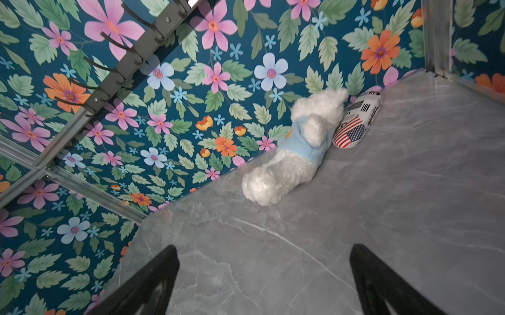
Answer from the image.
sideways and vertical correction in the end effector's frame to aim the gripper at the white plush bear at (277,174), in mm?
right 31 mm, down 83 mm
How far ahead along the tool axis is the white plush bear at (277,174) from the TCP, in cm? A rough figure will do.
around 20 cm
